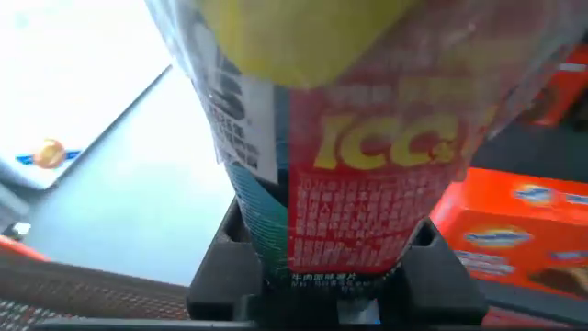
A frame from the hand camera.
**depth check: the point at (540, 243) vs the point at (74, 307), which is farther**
the point at (74, 307)

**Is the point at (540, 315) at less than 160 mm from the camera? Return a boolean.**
false

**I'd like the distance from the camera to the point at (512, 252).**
228 mm

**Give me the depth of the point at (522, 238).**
216 mm

